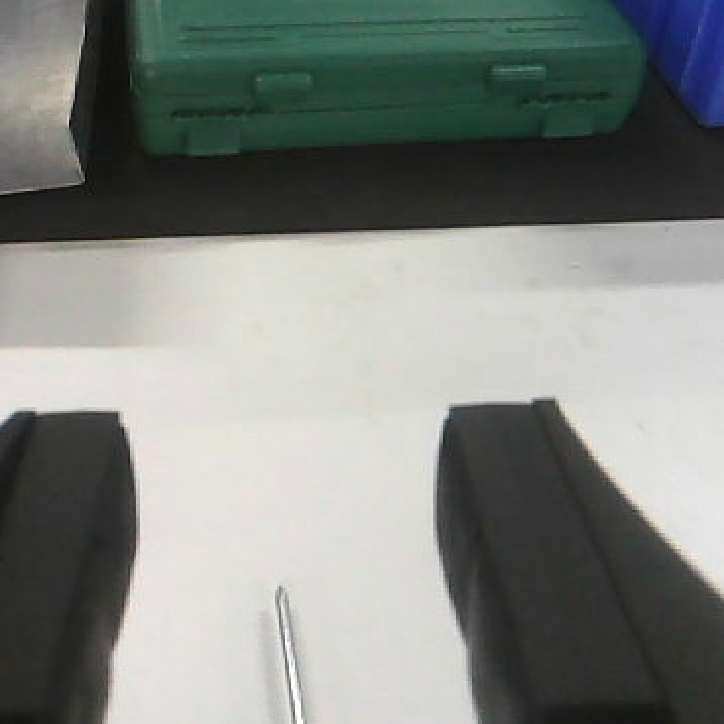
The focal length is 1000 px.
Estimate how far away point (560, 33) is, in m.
0.678
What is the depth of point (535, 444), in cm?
10.4
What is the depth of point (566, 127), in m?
0.695
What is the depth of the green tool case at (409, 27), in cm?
67.7
